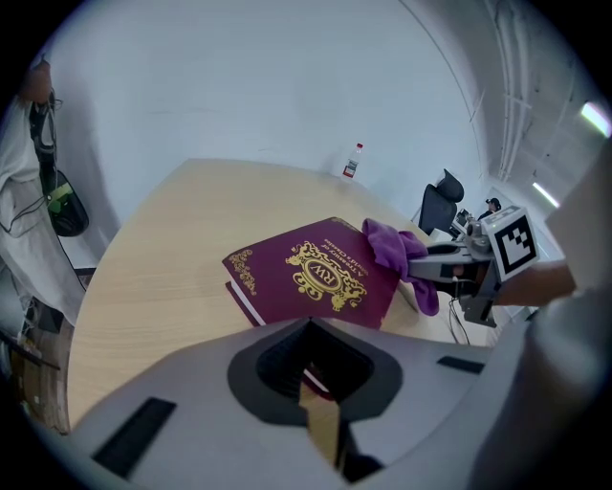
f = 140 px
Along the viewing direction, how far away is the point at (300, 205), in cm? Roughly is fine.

39 centimeters.

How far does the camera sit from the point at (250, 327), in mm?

131 millimeters.

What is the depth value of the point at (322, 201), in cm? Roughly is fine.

46 centimeters.

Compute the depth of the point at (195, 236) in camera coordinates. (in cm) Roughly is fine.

20 centimeters.

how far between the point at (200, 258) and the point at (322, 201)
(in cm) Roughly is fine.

39 centimeters.

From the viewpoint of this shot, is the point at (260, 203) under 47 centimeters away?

Yes.

